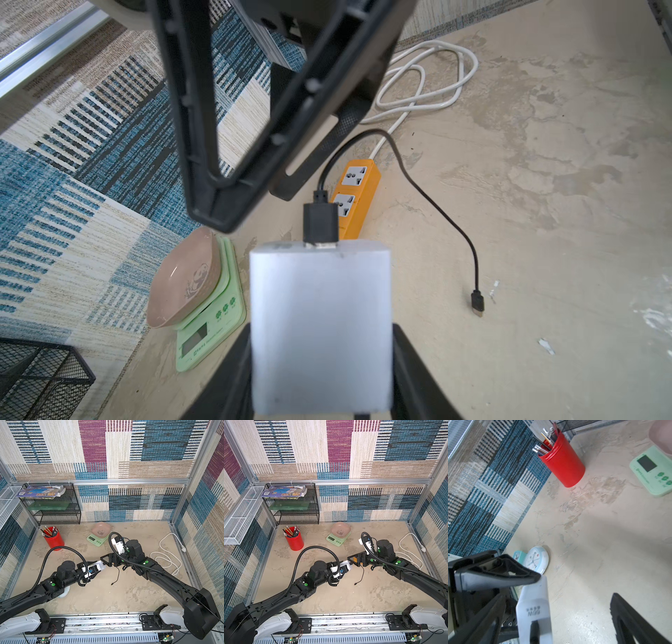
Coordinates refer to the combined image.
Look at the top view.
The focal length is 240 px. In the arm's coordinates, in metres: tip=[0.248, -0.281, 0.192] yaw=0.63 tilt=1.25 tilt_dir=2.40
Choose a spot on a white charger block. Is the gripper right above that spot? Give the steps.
White charger block: at (320, 327)
Spot straight below the gripper: (325, 336)
Error right in the image ≈ 0.015 m, ignoring height (the point only appears left of the landing spot because of the viewpoint)
Error up in the image ≈ -0.005 m, ignoring height (the point only appears above the landing spot because of the viewpoint)
Image right, in the arm's axes = (cos(yaw), sin(yaw)) = (cos(0.63), sin(0.63)) = (0.808, 0.589)
Image up, in the arm's axes = (-sin(yaw), cos(yaw)) = (-0.589, 0.808)
Move = error right · image right + error up · image up = 0.015 · (0.808, 0.589) + (-0.005) · (-0.589, 0.808) = (0.015, 0.005) m
Goal = tip + move = (0.248, -0.281) + (0.015, 0.005) = (0.263, -0.276) m
Length of the move = √(0.015² + 0.005²) = 0.016 m
Lined up (within 0.02 m)? 0.016 < 0.02, so yes
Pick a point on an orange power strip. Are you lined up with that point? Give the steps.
Orange power strip: at (358, 196)
Spot straight below the gripper: (325, 336)
Error right in the image ≈ -0.033 m, ignoring height (the point only appears right of the landing spot because of the viewpoint)
Error up in the image ≈ 0.204 m
Image right, in the arm's axes = (cos(yaw), sin(yaw)) = (cos(0.63), sin(0.63)) = (0.808, 0.589)
Image up, in the arm's axes = (-sin(yaw), cos(yaw)) = (-0.589, 0.808)
Move = error right · image right + error up · image up = -0.033 · (0.808, 0.589) + 0.204 · (-0.589, 0.808) = (-0.147, 0.145) m
Goal = tip + move = (0.248, -0.281) + (-0.147, 0.145) = (0.101, -0.136) m
Length of the move = √((-0.147)² + 0.145²) = 0.206 m
Lined up (within 0.02 m)? 0.206 ≥ 0.02, so no
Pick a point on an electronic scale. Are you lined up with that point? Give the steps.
Electronic scale: at (209, 327)
Spot straight below the gripper: (325, 336)
Error right in the image ≈ -0.303 m
Error up in the image ≈ 0.082 m
Image right, in the arm's axes = (cos(yaw), sin(yaw)) = (cos(0.63), sin(0.63)) = (0.808, 0.589)
Image up, in the arm's axes = (-sin(yaw), cos(yaw)) = (-0.589, 0.808)
Move = error right · image right + error up · image up = -0.303 · (0.808, 0.589) + 0.082 · (-0.589, 0.808) = (-0.293, -0.112) m
Goal = tip + move = (0.248, -0.281) + (-0.293, -0.112) = (-0.045, -0.393) m
Length of the move = √((-0.293)² + (-0.112)²) = 0.314 m
Lined up (within 0.02 m)? 0.314 ≥ 0.02, so no
